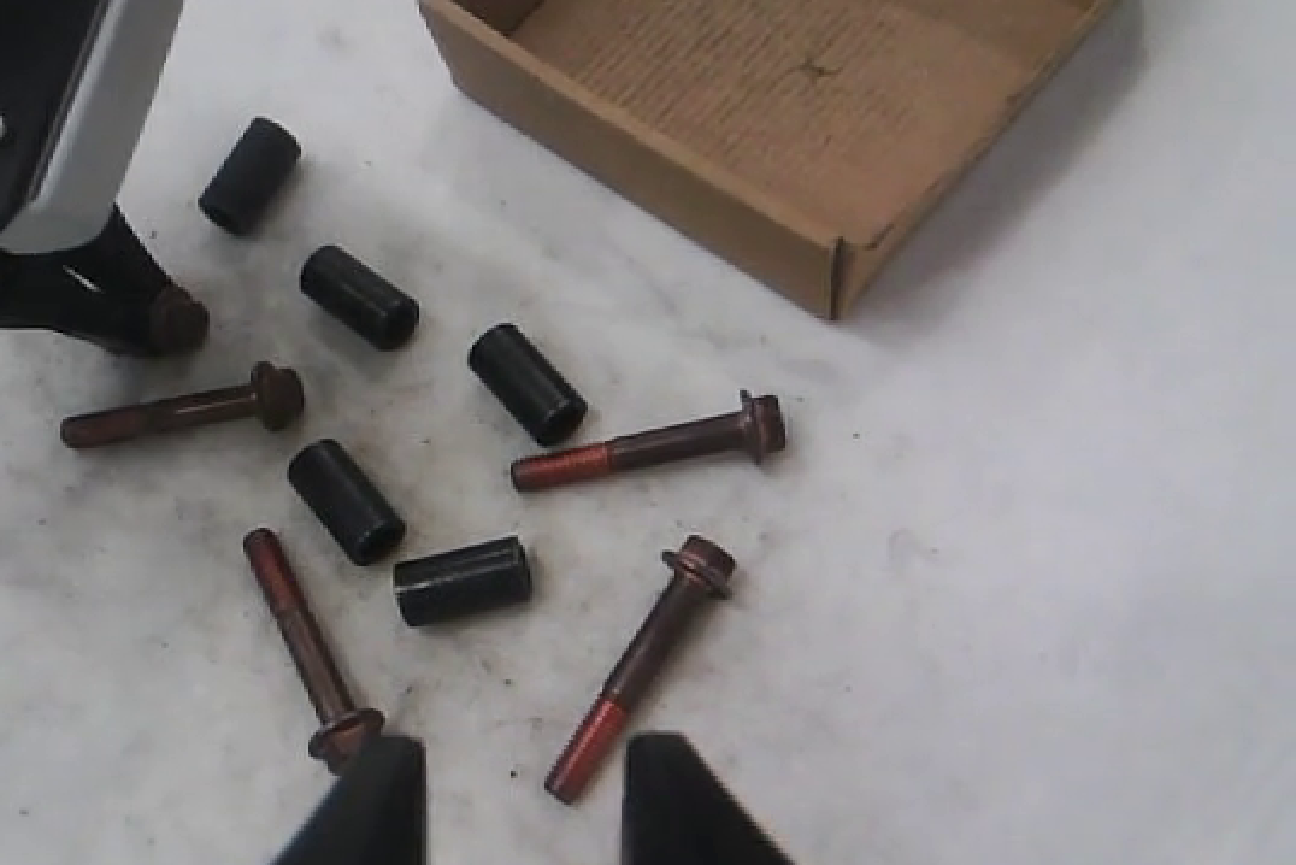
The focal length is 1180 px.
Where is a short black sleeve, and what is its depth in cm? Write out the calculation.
Location: (461, 579)
Edge pixels: (396, 598), (532, 566)
Size in the image = √((532 - 396)² + (598 - 566)²) = 140 px
Physical size ≈ 3.7 cm
Depth = focal length × physical size / size in the image = 1180 × 3.7 / 140 = 31.2 cm
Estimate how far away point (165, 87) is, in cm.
40.8
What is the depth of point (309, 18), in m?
0.41
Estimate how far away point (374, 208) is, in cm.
37.5
